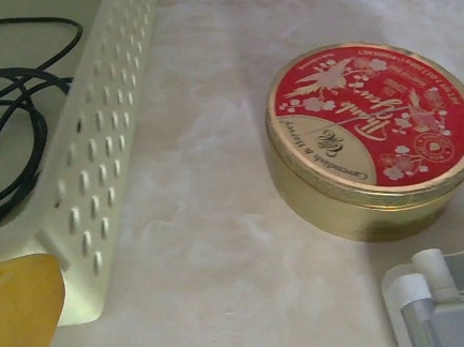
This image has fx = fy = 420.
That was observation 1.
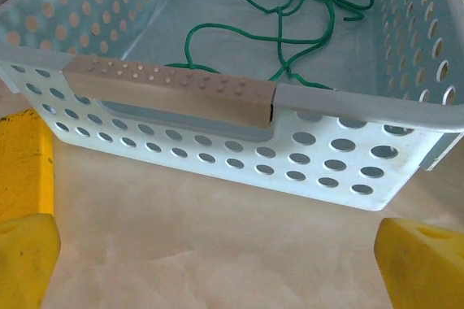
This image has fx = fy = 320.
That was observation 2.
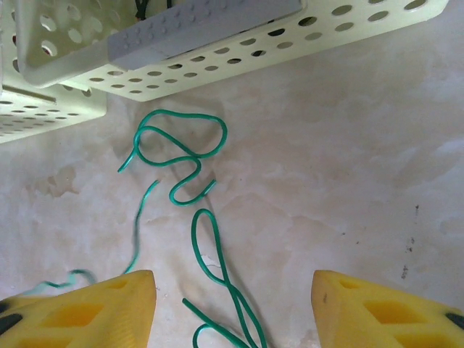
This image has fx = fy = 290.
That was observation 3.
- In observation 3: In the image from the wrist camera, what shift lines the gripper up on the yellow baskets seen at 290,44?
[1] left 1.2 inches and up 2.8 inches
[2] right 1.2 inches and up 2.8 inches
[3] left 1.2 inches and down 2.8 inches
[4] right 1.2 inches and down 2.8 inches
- 2
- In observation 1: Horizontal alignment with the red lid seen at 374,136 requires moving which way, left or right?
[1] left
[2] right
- 2
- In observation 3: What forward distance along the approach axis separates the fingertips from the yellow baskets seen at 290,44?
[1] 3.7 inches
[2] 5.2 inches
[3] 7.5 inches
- 1
